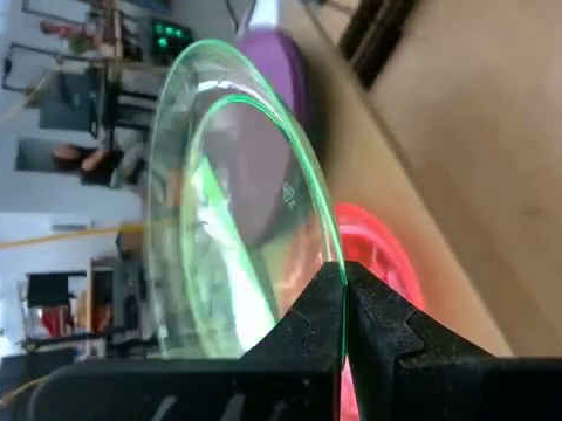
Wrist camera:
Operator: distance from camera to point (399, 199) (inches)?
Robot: I'd estimate 9.0in.
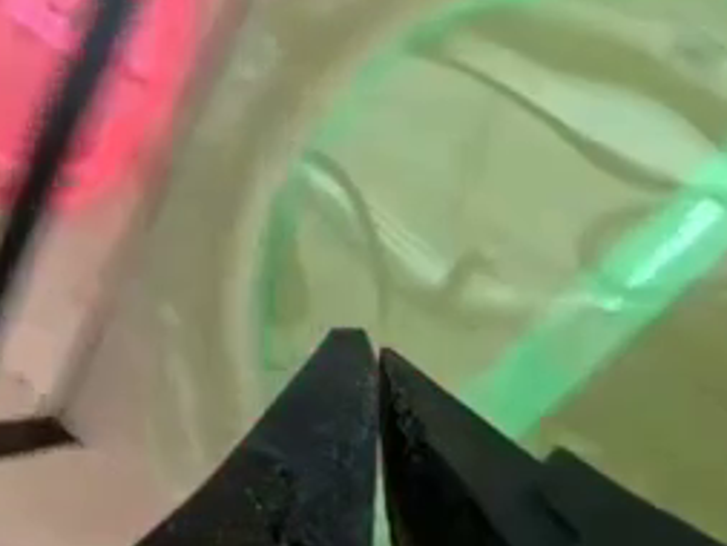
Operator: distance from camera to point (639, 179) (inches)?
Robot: I'd estimate 6.0in.
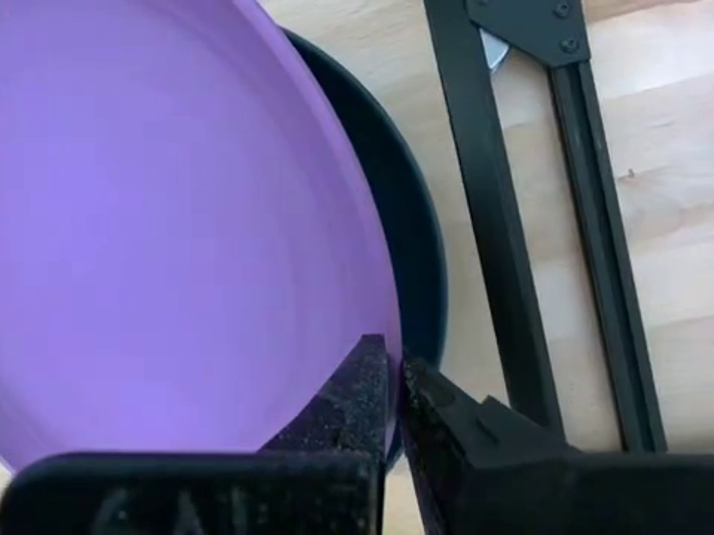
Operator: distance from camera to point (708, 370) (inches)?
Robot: I'd estimate 11.3in.
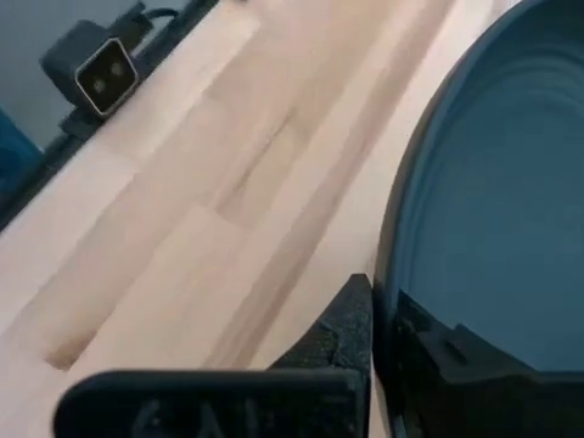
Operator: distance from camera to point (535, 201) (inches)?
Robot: I'd estimate 5.4in.
